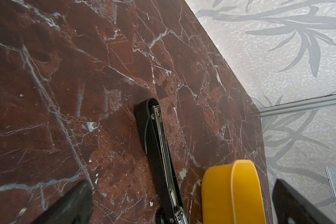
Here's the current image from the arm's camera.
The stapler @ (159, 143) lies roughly 14.3 cm from the fingertips.
